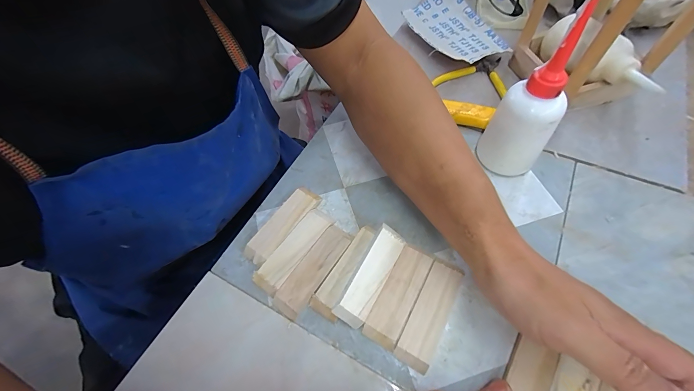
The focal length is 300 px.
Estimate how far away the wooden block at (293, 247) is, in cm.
30.7
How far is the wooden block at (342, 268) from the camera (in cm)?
29.0
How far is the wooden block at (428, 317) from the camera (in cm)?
26.7
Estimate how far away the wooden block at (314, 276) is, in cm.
29.4
